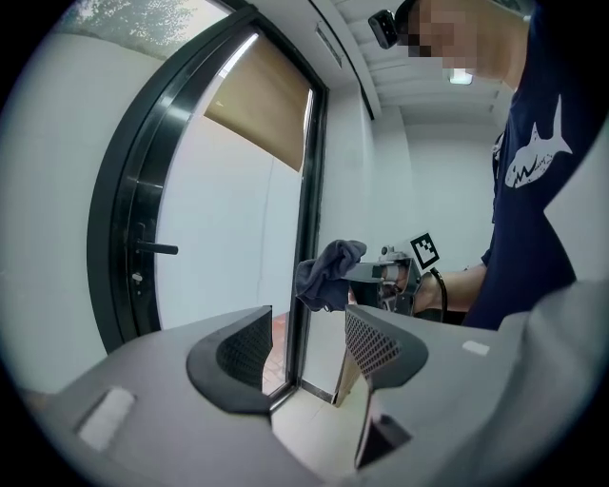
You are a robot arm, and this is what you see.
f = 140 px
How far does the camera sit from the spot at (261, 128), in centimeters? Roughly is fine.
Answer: Roughly 55 cm
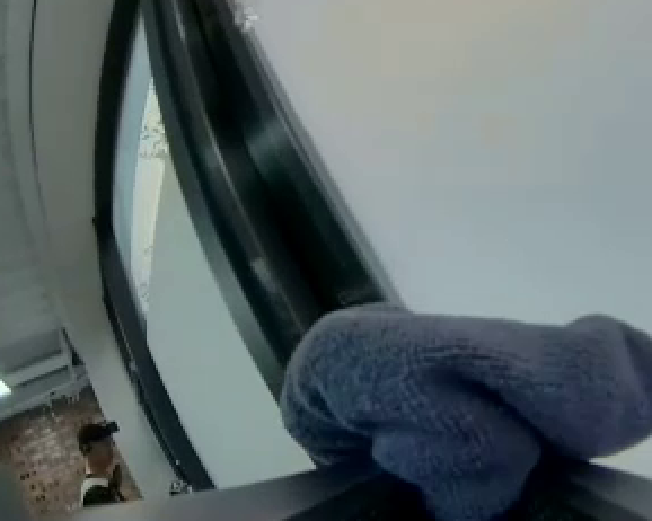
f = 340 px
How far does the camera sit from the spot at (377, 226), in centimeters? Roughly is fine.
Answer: Roughly 29 cm
